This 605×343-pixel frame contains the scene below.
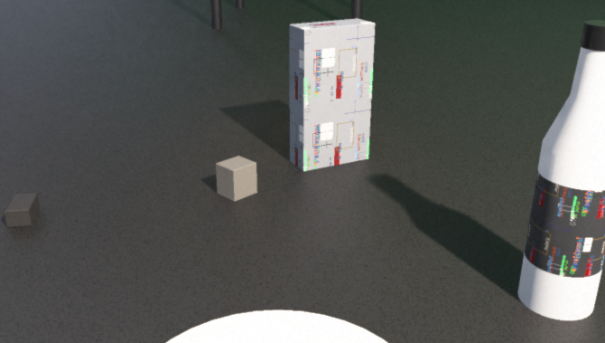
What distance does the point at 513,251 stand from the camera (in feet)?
2.01

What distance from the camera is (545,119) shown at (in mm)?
993

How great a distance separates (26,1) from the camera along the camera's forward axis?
2207 millimetres

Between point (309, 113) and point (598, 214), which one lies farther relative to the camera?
point (309, 113)

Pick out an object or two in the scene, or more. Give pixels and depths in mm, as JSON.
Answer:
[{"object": "box", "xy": [330, 92], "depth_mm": 771}, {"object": "bottle", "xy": [578, 183], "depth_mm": 468}, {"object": "block", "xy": [237, 178], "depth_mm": 704}]

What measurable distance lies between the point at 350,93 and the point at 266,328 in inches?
15.32

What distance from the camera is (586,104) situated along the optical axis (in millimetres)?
459

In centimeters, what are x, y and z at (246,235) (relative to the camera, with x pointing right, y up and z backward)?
(-5.6, -6.5, -63.9)

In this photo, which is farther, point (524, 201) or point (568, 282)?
point (524, 201)

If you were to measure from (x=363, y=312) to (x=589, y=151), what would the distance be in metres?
0.21

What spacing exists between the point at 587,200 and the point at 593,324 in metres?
0.11

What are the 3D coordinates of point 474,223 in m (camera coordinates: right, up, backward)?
(0.181, -0.055, -0.666)

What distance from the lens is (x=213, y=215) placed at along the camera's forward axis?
0.68 metres

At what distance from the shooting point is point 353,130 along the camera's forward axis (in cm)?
80.7

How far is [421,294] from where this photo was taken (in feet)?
1.78

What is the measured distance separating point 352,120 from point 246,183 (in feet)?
0.56

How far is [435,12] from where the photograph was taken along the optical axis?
200.3 centimetres

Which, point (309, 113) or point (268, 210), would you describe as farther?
point (309, 113)
